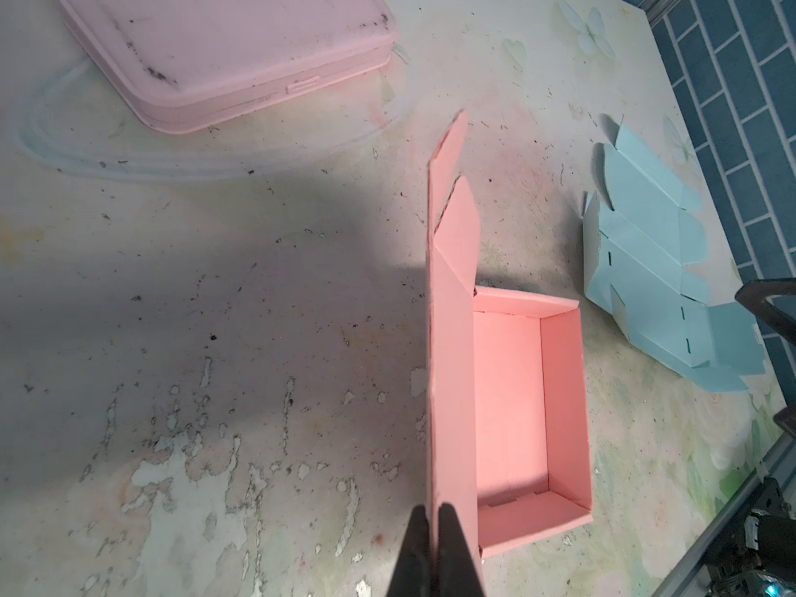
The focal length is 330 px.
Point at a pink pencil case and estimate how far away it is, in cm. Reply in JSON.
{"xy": [200, 60], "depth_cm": 19.6}
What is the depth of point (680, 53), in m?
0.632
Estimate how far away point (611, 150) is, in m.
0.442
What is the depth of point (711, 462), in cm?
41.4
